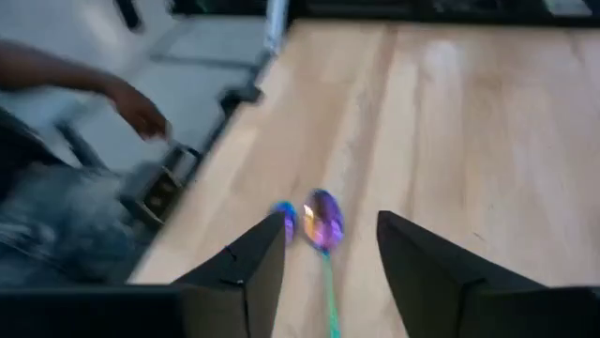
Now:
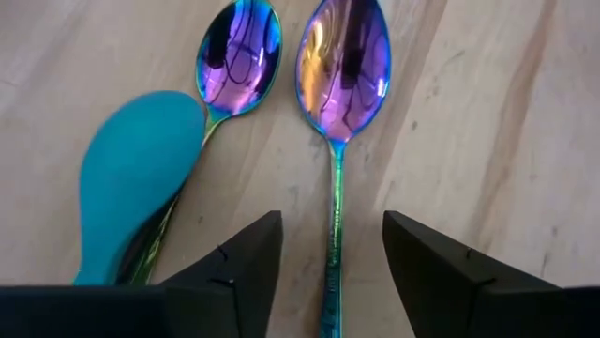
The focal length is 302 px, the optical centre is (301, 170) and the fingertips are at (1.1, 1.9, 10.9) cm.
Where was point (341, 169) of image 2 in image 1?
[329, 261]
